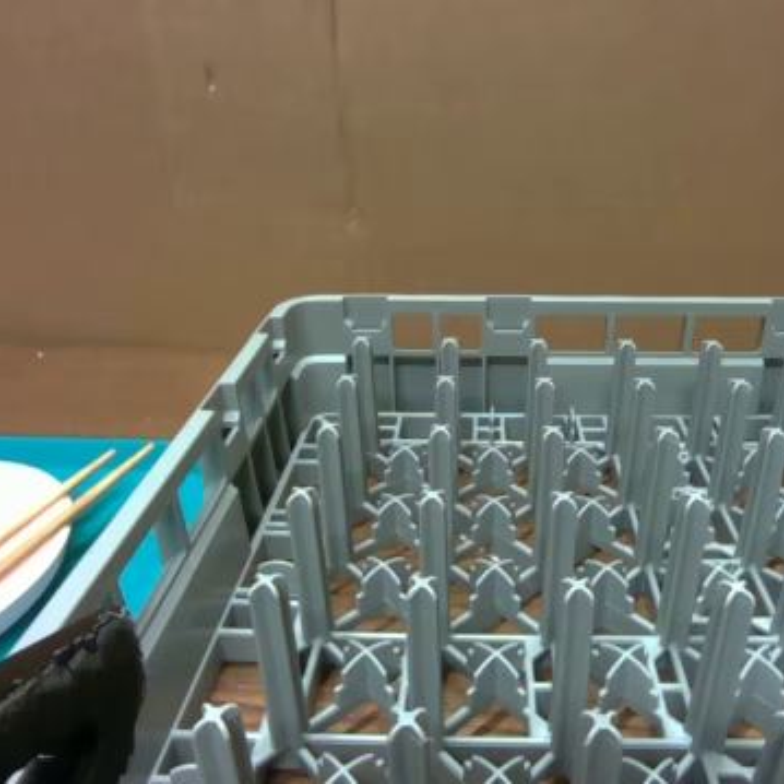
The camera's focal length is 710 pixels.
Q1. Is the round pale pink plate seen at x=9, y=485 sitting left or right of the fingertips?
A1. Left, as far as I can tell.

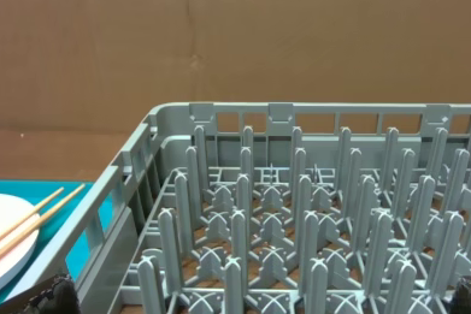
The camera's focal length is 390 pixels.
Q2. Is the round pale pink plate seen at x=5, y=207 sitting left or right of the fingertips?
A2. Left, as far as I can tell.

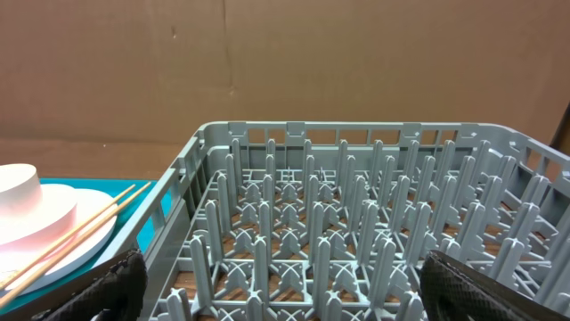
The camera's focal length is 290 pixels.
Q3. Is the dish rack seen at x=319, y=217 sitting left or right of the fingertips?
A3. Right, as far as I can tell.

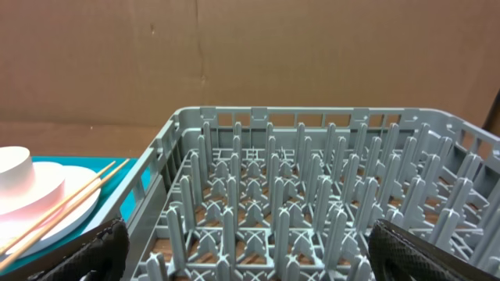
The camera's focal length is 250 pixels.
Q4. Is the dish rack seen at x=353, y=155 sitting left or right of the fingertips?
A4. Right, as far as I can tell.

